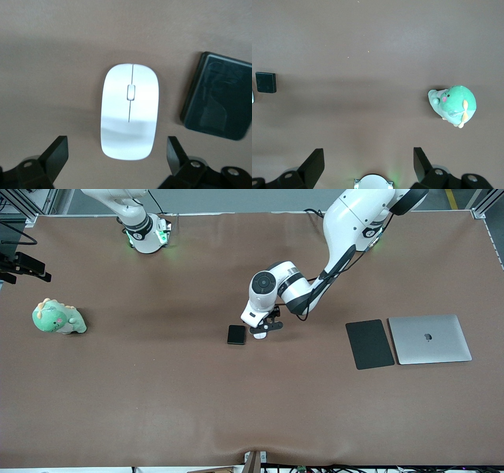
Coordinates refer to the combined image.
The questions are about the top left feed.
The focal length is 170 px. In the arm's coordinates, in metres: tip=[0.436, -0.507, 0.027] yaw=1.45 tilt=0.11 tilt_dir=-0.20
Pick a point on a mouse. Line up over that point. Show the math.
Mouse: at (130, 111)
Going straight down, the gripper lands at: (118, 143)
Error right in the image ≈ 0.013 m
Error up in the image ≈ 0.036 m
Image right, in the arm's axes = (cos(yaw), sin(yaw)) = (cos(1.45), sin(1.45)) = (0.121, 0.993)
Image up, in the arm's axes = (-sin(yaw), cos(yaw)) = (-0.993, 0.121)
Move = error right × image right + error up × image up = 0.013 × (0.121, 0.993) + 0.036 × (-0.993, 0.121) = (-0.034, 0.017) m
New position = tip + move = (0.436, -0.507) + (-0.034, 0.017) = (0.402, -0.490) m
Distance to move = √((-0.034)² + 0.017²) = 0.038 m
Lined up before the move (within 0.02 m)? 0.038 ≥ 0.02, so no
